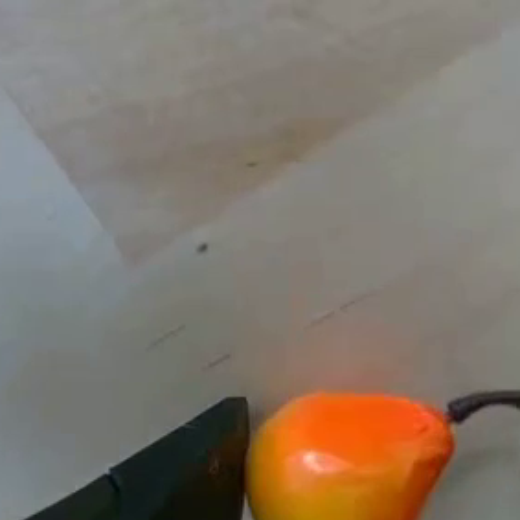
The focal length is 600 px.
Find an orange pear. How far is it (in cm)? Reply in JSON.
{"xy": [344, 487], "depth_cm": 8.7}
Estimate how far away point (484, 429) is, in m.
0.113
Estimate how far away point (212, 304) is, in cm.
10.2
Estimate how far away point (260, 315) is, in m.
0.103
